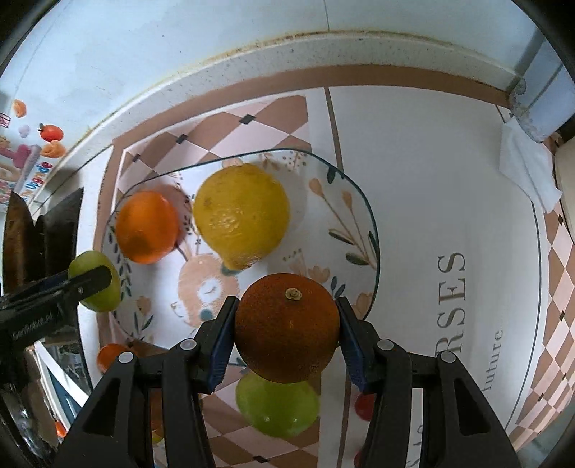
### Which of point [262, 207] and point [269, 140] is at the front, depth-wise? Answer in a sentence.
That's point [262, 207].

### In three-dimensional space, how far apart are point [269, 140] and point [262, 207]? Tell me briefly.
Roughly 10.3 centimetres.

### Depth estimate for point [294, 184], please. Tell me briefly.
Depth: 16.2 centimetres.

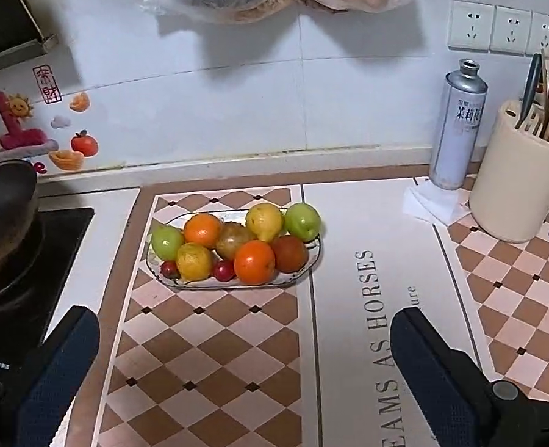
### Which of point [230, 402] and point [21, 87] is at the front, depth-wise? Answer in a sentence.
That's point [230, 402].

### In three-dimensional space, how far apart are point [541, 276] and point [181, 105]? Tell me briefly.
Roughly 70.4 centimetres.

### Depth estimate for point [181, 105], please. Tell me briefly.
Depth: 64.0 centimetres.

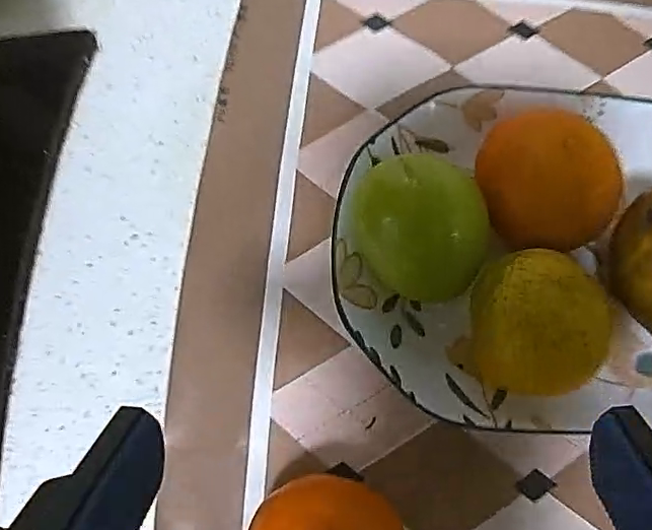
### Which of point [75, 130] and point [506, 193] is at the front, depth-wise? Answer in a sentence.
That's point [506, 193].

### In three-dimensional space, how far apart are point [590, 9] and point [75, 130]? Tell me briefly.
Roughly 30.9 centimetres.

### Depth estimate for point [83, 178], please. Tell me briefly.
Depth: 32.1 centimetres.

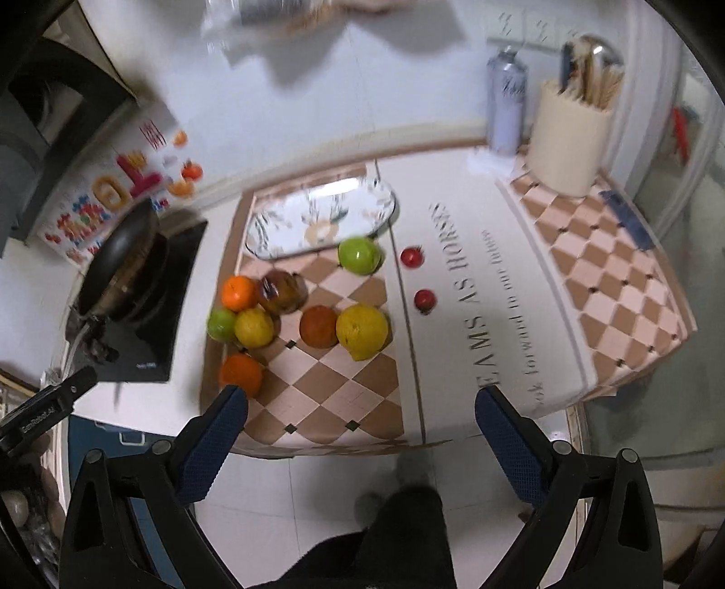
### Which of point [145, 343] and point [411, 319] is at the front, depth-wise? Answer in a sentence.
That's point [411, 319].

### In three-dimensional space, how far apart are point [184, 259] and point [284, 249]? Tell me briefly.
Roughly 28.8 centimetres.

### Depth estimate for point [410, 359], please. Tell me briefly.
Depth: 34.4 centimetres.

